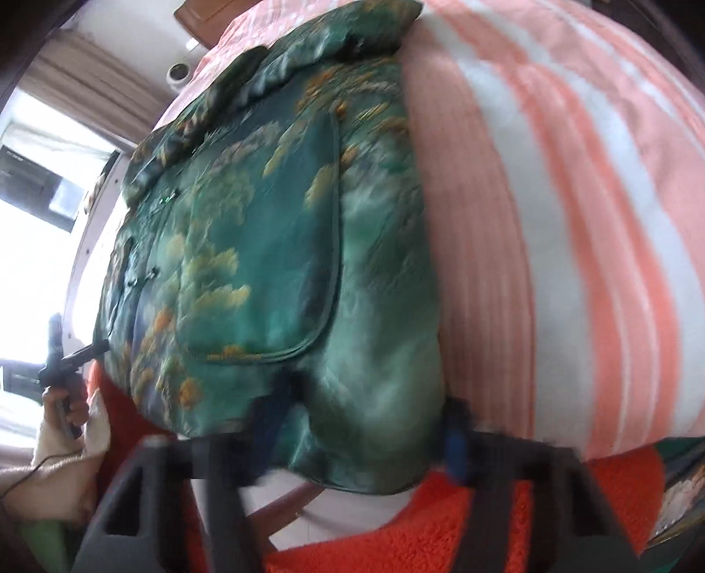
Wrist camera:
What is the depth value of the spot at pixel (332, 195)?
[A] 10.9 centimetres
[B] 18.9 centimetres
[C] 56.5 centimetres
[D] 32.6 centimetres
[A]
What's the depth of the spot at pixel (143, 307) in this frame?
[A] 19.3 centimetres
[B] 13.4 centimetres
[A]
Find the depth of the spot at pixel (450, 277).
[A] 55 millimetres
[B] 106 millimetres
[B]
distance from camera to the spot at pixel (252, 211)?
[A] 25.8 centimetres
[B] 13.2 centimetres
[B]
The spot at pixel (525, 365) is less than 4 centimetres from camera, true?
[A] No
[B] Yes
[A]
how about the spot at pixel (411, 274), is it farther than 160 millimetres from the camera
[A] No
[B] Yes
[A]
